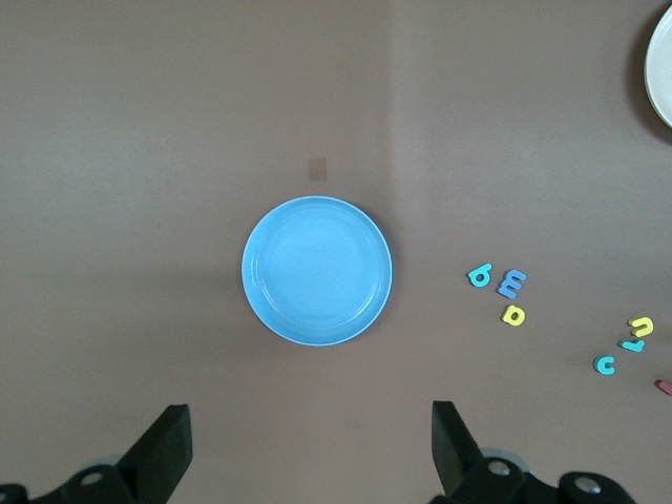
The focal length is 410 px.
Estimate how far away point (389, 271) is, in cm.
52.7
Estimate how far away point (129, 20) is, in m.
0.537
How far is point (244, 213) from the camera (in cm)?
55.4
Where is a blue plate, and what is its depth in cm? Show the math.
Location: (316, 256)
Edge pixels: (242, 270), (392, 270)
Apparent size = 392 - 242 = 150 px
True size ≈ 19.7 cm
Distance = focal length · true size / apparent size = 410 · 19.7 / 150 = 53.8 cm
